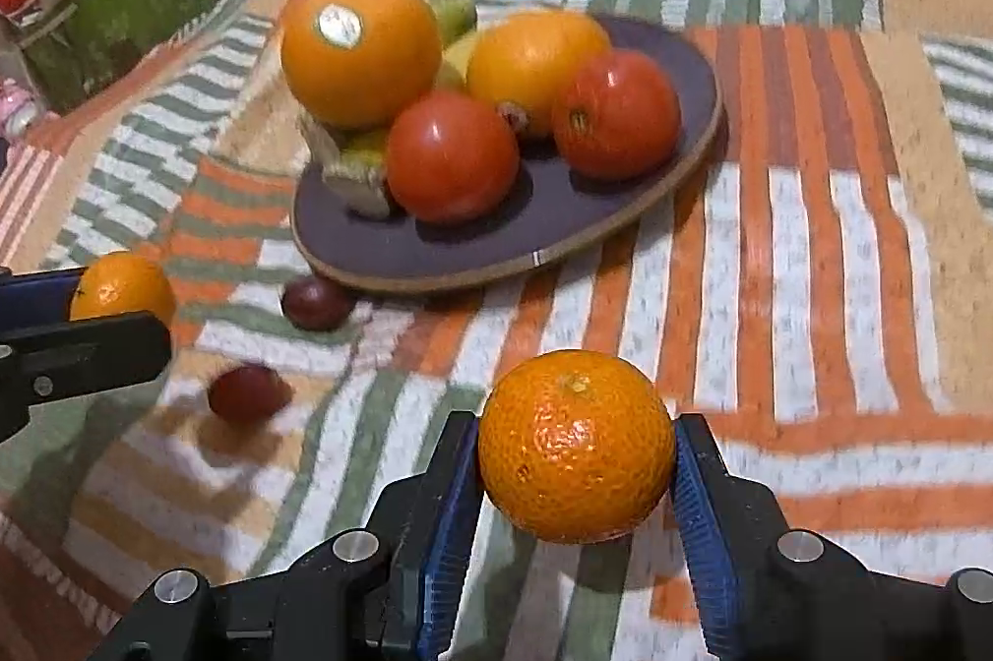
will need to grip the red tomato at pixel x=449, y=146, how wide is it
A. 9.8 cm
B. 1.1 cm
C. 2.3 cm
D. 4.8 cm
D.
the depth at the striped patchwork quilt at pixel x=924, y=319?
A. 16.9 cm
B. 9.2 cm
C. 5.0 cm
A.
